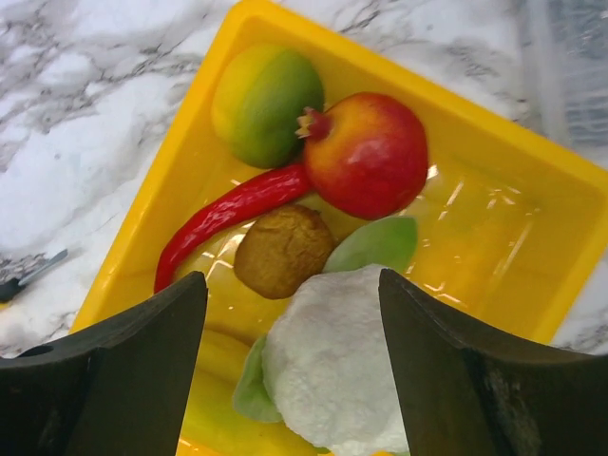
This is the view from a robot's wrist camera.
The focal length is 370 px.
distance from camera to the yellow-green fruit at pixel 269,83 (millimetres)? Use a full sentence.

The yellow-green fruit at pixel 269,83 lies at roughly 202 millimetres from the camera.

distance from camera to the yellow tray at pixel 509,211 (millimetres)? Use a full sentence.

The yellow tray at pixel 509,211 lies at roughly 259 millimetres from the camera.

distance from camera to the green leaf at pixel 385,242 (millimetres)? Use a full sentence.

The green leaf at pixel 385,242 lies at roughly 219 millimetres from the camera.

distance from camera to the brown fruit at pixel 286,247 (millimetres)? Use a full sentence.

The brown fruit at pixel 286,247 lies at roughly 229 millimetres from the camera.

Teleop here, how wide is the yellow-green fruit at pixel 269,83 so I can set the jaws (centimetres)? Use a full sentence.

The breadth of the yellow-green fruit at pixel 269,83 is about 4.9 centimetres.

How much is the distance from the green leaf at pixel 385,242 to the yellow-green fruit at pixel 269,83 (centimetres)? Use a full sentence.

Going straight from the green leaf at pixel 385,242 to the yellow-green fruit at pixel 269,83 covers 11.1 centimetres.

